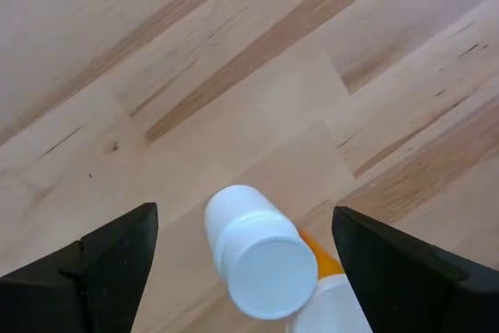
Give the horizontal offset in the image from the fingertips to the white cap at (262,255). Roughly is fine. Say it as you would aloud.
right five millimetres
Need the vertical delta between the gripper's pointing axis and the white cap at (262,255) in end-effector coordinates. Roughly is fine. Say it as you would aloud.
down twelve millimetres
